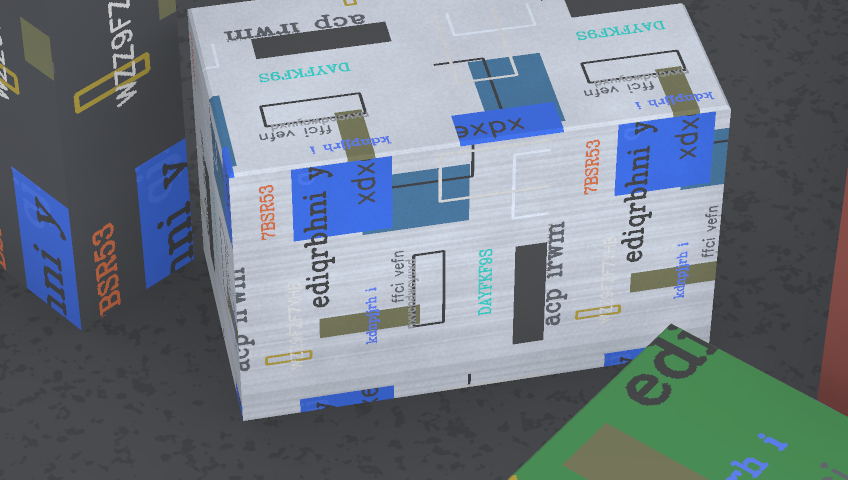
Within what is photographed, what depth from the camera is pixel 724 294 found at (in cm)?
74.8

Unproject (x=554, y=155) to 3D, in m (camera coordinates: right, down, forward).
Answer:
(0.030, -0.020, 0.677)

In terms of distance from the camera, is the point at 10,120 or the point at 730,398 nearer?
the point at 730,398

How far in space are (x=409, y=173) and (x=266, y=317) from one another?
0.171ft

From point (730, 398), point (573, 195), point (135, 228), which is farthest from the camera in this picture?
point (135, 228)

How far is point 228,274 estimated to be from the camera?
69.7 cm

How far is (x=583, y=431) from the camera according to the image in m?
0.637

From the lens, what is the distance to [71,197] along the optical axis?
708 millimetres

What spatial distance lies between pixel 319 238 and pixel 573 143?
0.063m

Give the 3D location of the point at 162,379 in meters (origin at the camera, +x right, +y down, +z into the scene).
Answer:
(-0.065, 0.035, 0.726)

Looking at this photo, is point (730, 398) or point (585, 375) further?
point (585, 375)

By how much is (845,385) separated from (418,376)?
0.373 ft

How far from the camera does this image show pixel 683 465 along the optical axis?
2.065ft

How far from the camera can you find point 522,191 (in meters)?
0.682

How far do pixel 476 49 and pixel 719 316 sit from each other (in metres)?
0.102

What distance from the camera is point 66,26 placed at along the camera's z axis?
67.6cm

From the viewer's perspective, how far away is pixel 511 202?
26.93 inches
